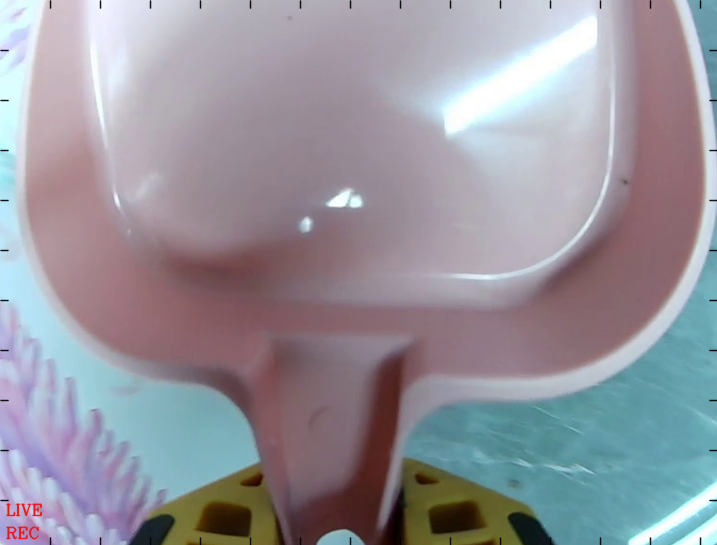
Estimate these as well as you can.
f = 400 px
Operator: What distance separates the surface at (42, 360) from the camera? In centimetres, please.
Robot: 32.5
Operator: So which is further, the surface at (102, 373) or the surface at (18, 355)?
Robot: surface at (102, 373)
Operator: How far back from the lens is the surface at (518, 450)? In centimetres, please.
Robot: 41.6
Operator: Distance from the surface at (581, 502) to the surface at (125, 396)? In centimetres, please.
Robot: 54.8
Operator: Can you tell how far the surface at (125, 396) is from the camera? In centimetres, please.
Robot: 38.9
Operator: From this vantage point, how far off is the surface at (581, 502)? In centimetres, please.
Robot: 34.6
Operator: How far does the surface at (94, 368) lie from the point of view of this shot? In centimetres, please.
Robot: 37.6
